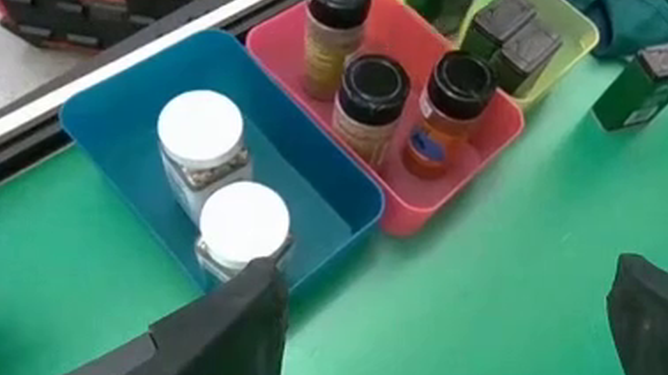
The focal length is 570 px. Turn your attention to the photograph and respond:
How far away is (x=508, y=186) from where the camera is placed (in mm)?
469

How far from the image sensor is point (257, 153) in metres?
0.460

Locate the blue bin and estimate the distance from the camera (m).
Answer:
(124,130), 0.434 m

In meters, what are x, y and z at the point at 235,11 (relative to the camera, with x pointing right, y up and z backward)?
(-0.084, 0.153, -0.508)

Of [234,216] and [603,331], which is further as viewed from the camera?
[603,331]

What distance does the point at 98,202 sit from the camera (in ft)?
1.402

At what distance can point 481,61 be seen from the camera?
38.6 centimetres

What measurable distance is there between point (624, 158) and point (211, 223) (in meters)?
0.380

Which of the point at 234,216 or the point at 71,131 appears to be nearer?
the point at 234,216

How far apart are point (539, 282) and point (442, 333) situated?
9.2 cm

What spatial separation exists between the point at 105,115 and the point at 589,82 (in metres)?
0.426

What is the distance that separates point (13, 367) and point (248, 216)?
18.6 centimetres

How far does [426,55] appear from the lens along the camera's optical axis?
1.530ft

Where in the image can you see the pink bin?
(283, 41)

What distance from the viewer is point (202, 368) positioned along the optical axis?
2.78 inches

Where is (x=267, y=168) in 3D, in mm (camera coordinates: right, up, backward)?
(-50, 14, -456)

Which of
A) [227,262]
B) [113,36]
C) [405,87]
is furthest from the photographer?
[113,36]

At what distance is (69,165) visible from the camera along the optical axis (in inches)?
17.23

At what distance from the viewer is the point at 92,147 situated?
424 mm
